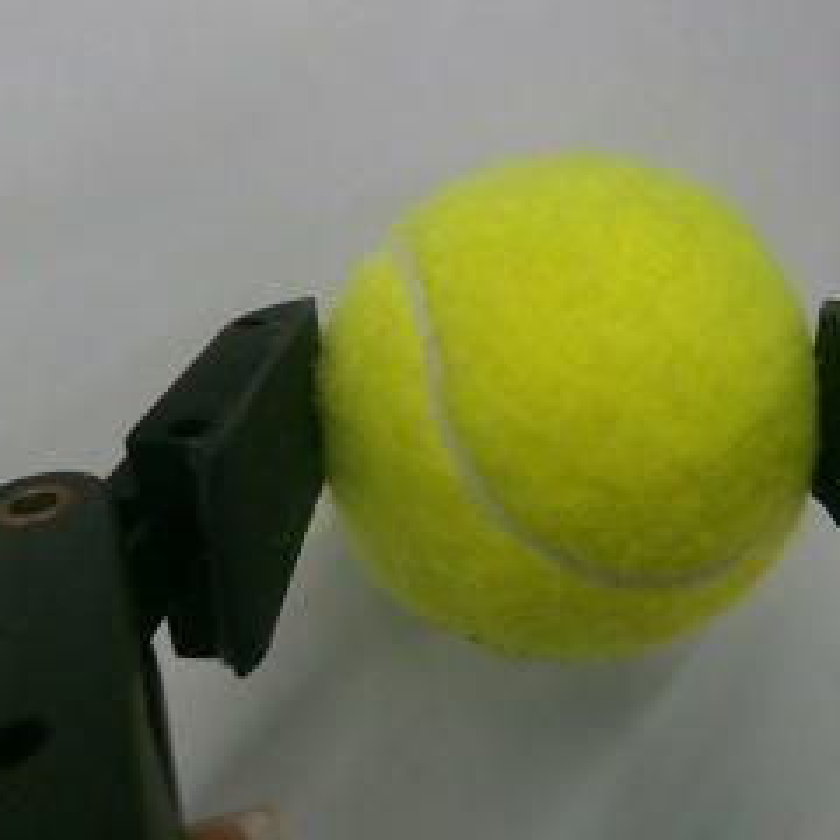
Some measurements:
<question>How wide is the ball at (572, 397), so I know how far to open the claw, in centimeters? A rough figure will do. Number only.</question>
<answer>7</answer>
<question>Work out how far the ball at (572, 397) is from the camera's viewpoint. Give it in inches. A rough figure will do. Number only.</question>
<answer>3</answer>
